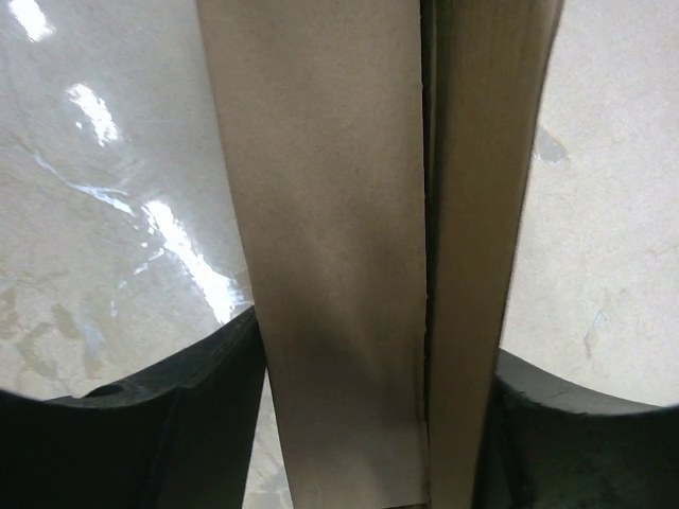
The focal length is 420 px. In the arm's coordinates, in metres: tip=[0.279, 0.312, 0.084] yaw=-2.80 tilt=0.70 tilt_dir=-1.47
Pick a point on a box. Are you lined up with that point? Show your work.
Box: pixel (350, 244)
Spot straight below the gripper: (344, 311)
Error right in the picture ≈ -0.006 m
Error up in the picture ≈ 0.031 m
Picture right, in the arm's axes = (cos(yaw), sin(yaw)) = (cos(-2.80), sin(-2.80)) = (-0.942, -0.335)
Picture up, in the arm's axes = (-sin(yaw), cos(yaw)) = (0.335, -0.942)
Move = error right · picture right + error up · picture up = -0.006 · (-0.942, -0.335) + 0.031 · (0.335, -0.942) = (0.016, -0.027) m
New position = tip + move = (0.279, 0.312) + (0.016, -0.027) = (0.295, 0.285) m
Distance to move = √(0.016² + (-0.027)²) = 0.031 m
Lined up (within 0.02 m)? 0.031 ≥ 0.02, so no
